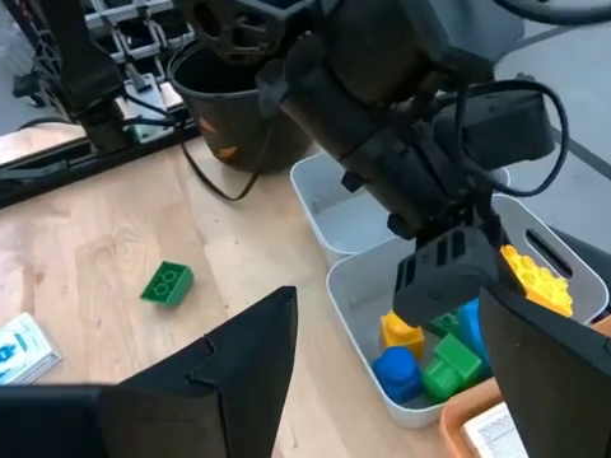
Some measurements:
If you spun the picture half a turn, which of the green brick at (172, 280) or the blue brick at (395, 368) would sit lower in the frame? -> the green brick
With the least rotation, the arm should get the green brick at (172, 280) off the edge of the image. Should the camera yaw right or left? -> right
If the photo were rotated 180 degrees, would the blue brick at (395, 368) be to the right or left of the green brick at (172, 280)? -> left
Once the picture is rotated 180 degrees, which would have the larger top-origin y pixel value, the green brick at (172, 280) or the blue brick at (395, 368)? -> the green brick
